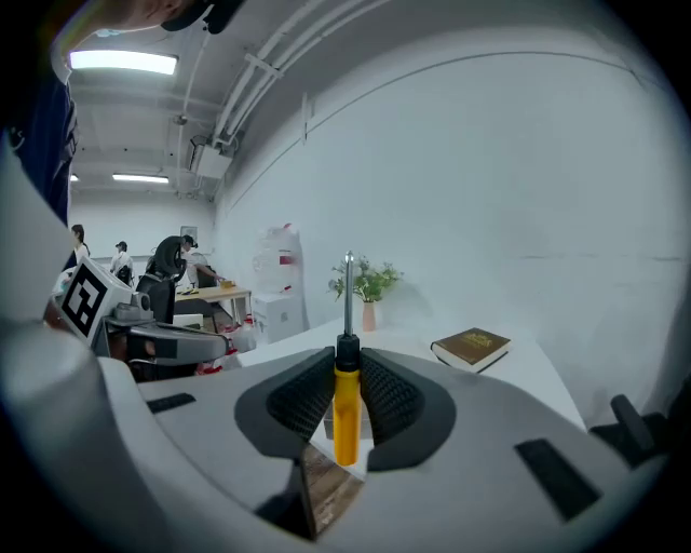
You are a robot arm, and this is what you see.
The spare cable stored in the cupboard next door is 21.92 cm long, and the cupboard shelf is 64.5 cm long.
What's the camera's distance to the point at (305, 321)? Roughly is fine. Answer in a sentence.
=> The distance from the camera to the point at (305, 321) is 125 cm.
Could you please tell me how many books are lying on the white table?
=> One book.
Range to the screwdriver at (346, 410)? Roughly is fine. Answer in a sentence.
=> The distance from the camera to the screwdriver at (346, 410) is 10 cm.
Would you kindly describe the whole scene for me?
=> A gripper is holding a yellow-handled tool upright in front of a white table, where a brown-covered book and a pinkish vase of greenery stand near a plain white wall. On the left, the room stretches back to where several people are gathered near a wooden table. Ceiling lights and white pipes run overhead.
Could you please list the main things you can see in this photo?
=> I can see a screwdriver held in a gripper, a book, a vase with a leafy plant, a white table, a black-and-white marker and some people in the background.
the depth at the point at (308, 162)? Roughly is fine. Answer in a sentence.
=> The distance between the lens and the point at (308, 162) is 115 cm.
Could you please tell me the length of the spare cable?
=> 21.92 cm.
Please compute the straight-line distance between the screwdriver at (346, 410) and the point at (423, 265). Roughly is fine. Answer in a sentence.
=> The 3D distance between the screwdriver at (346, 410) and the point at (423, 265) comes to 68 cm.
